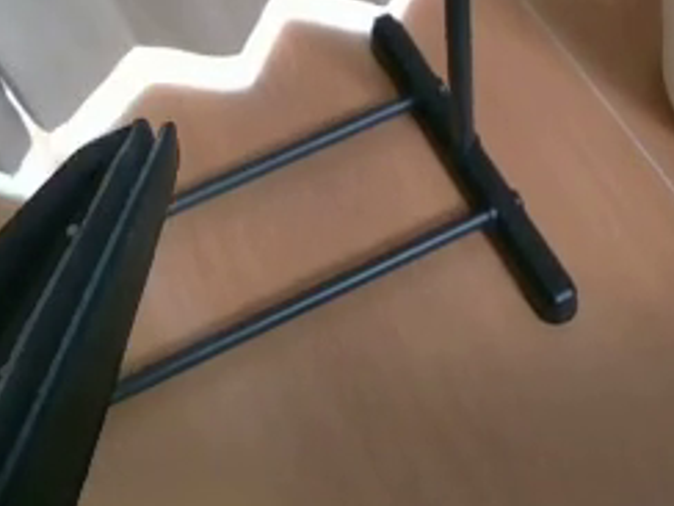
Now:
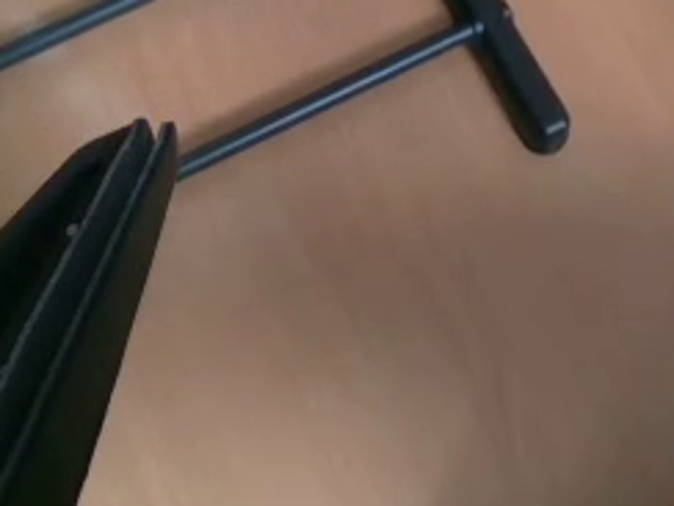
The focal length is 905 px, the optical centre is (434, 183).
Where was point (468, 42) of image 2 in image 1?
[484, 226]
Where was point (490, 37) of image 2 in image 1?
[503, 221]
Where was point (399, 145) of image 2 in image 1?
[424, 316]
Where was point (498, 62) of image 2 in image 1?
[511, 242]
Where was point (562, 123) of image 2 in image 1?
[569, 292]
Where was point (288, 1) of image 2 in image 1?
[328, 197]
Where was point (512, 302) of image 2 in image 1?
[529, 457]
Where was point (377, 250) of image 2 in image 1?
[403, 410]
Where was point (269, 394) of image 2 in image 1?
out of view
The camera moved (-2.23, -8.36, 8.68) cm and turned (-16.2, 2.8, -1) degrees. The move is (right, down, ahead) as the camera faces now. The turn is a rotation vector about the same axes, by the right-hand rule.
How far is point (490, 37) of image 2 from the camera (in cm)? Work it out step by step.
Match in image 1: (503, 221)
Lens distortion: small
Without the rotation = (503, 221) rotated by (16.2, -2.8, 1) degrees = (461, -38)
Shift in y = -38 - 37 = -75 px
Pixels from centre = -38 - 183 = -221 px
Depth = (focal length · move down - pixels from centre · move ahead) / shift = (905 · (-8.36) - (-221) · 8.68) / (-75) = (-7565.8 - (-1918.28)) / (-75) = -5647.52 / (-75) = 75.3 cm
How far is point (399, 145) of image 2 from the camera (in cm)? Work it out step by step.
Match in image 1: (424, 316)
Lens distortion: small
Without the rotation = (424, 316) rotated by (16.2, -2.8, 1) degrees = (379, 58)
Shift in y = 58 - 145 = -87 px
Pixels from centre = 58 - 183 = -125 px
Depth = (focal length · move down - pixels from centre · move ahead) / shift = (905 · (-8.36) - (-125) · 8.68) / (-87) = (-7565.8 - (-1085)) / (-87) = -6480.8 / (-87) = 74.5 cm
